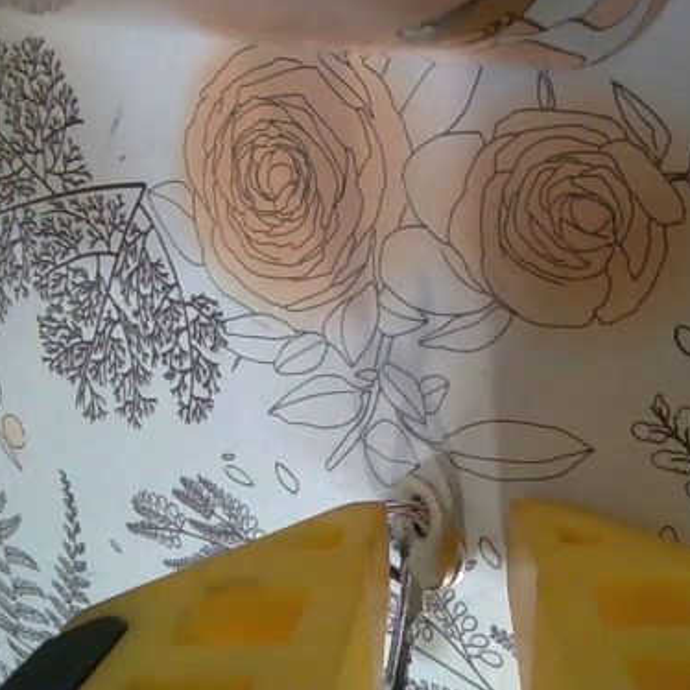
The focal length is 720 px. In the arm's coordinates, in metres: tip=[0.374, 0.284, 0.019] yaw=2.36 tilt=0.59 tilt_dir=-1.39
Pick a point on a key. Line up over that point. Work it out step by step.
Key: at (410, 558)
Going straight down, the gripper lands at: (466, 520)
Error right in the picture ≈ -0.009 m
Error up in the picture ≈ -0.009 m
Picture right, in the arm's axes = (cos(yaw), sin(yaw)) = (cos(2.36), sin(2.36)) = (-0.710, 0.704)
Picture up, in the arm's axes = (-sin(yaw), cos(yaw)) = (-0.704, -0.710)
Move = error right × picture right + error up × picture up = -0.009 × (-0.710, 0.704) + (-0.009) × (-0.704, -0.710) = (0.013, 0.000) m
New position = tip + move = (0.374, 0.284) + (0.013, 0.000) = (0.387, 0.284) m
Length of the move = √(0.013² + 0.000²) = 0.013 m
Lined up before moving (within 0.02 m)? 0.013 < 0.02, so yes
